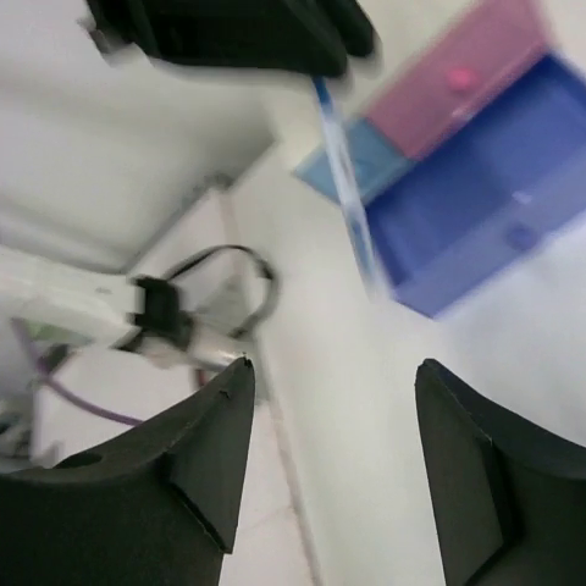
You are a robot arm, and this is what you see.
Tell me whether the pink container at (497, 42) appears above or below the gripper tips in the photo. Above
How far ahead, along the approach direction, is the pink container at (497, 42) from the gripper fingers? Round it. Approximately 32 cm
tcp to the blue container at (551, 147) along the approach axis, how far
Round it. Approximately 32 cm
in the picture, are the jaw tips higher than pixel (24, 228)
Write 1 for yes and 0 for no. 0
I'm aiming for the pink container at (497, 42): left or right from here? Right
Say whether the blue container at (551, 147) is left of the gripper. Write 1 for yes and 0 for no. 0
